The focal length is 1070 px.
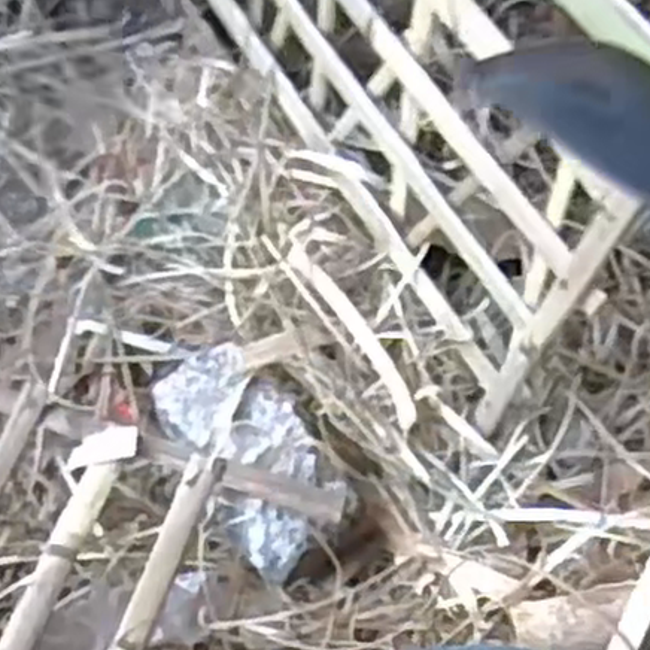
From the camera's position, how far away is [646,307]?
77.2 cm

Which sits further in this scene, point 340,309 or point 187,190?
point 187,190

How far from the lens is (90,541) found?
0.742 metres

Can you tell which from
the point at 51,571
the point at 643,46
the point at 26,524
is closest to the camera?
the point at 643,46

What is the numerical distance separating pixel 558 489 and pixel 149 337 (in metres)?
0.331

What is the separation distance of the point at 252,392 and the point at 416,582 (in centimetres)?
17.5

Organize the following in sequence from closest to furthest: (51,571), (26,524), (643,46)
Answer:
(643,46), (51,571), (26,524)

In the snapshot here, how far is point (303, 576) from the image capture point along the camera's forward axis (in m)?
0.738

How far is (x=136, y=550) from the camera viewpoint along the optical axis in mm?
756

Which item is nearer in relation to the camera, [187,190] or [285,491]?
[285,491]

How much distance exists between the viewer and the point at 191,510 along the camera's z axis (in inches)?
28.02

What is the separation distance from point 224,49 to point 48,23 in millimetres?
178

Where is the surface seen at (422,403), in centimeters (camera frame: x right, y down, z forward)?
(7.0, 5.6, 76.5)

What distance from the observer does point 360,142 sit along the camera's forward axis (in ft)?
2.610

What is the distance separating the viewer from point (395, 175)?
2.545 feet

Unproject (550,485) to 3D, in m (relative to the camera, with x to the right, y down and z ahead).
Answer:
(0.158, 0.112, 0.736)

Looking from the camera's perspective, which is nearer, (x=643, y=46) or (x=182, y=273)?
(x=643, y=46)

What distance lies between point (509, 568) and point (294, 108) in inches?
15.26

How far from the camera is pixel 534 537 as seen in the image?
0.729 m

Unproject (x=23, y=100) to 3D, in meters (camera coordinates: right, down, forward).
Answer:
(-0.265, -0.196, 0.961)

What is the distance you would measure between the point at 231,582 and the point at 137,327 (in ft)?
0.700

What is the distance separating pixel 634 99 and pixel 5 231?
0.687m

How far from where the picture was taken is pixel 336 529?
0.709 m
